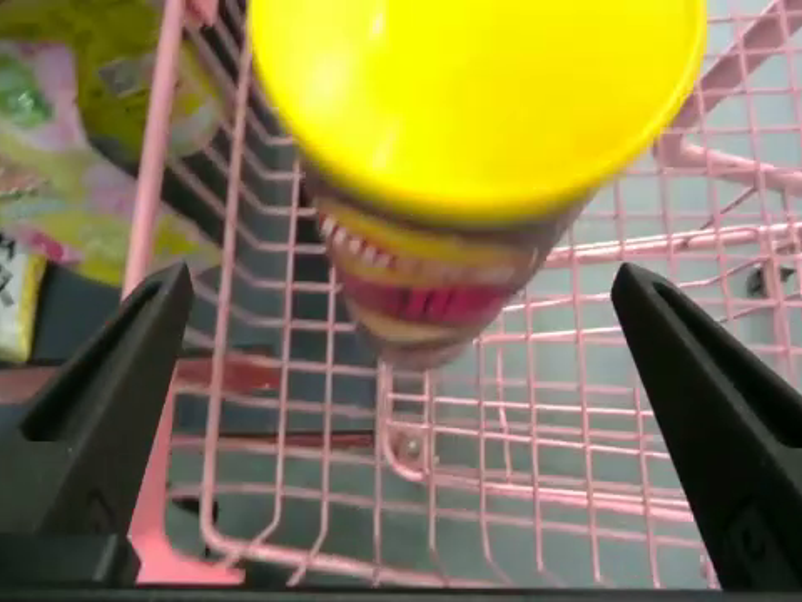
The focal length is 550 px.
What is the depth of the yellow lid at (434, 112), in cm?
7.6
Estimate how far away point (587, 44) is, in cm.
7.6
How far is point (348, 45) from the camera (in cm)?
7.8
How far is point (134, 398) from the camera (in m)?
0.093
